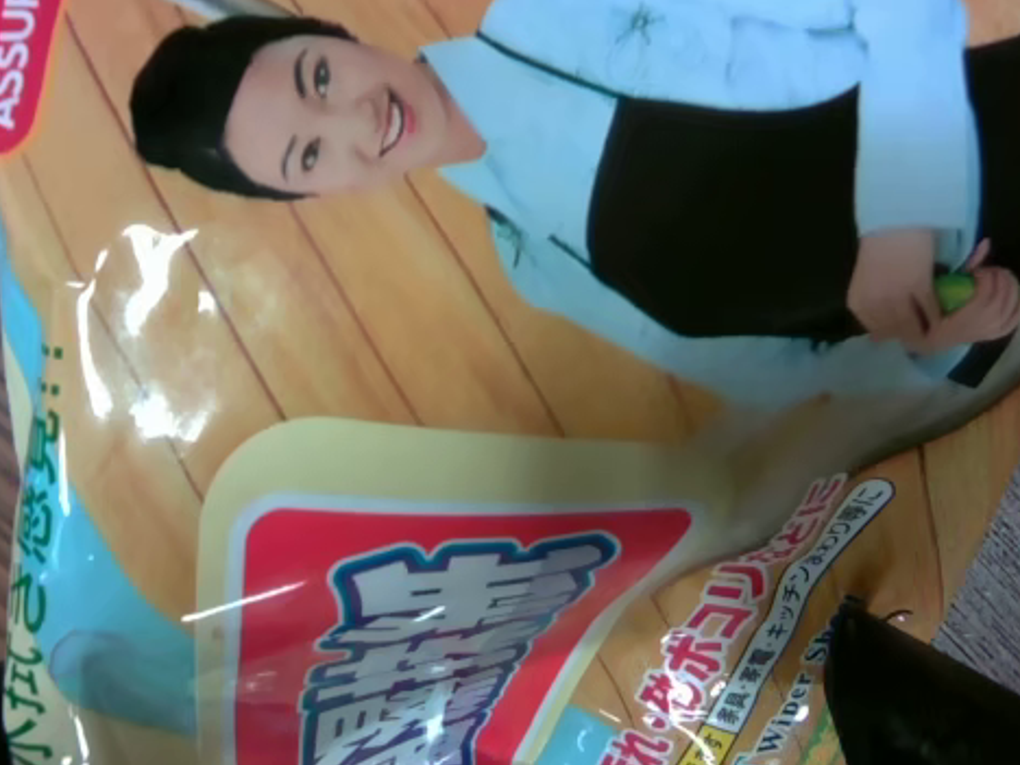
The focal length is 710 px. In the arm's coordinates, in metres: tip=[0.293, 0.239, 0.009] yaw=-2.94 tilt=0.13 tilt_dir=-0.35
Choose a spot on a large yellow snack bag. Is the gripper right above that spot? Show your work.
Large yellow snack bag: pixel (506, 280)
Spot straight below the gripper: (502, 552)
Gap right in the image ≈ 0.004 m
Gap up in the image ≈ 0.053 m
Image right, in the arm's axes = (cos(yaw), sin(yaw)) = (cos(-2.94), sin(-2.94)) = (-0.980, -0.200)
Image up, in the arm's axes = (-sin(yaw), cos(yaw)) = (0.200, -0.980)
Move = gap right × image right + gap up × image up = 0.004 × (-0.980, -0.200) + 0.053 × (0.200, -0.980) = (0.007, -0.053) m
New position = tip + move = (0.293, 0.239) + (0.007, -0.053) = (0.300, 0.186) m
Distance to move = √(0.007² + (-0.053)²) = 0.053 m
Lined up (within 0.02 m)? 0.053 ≥ 0.02, so no
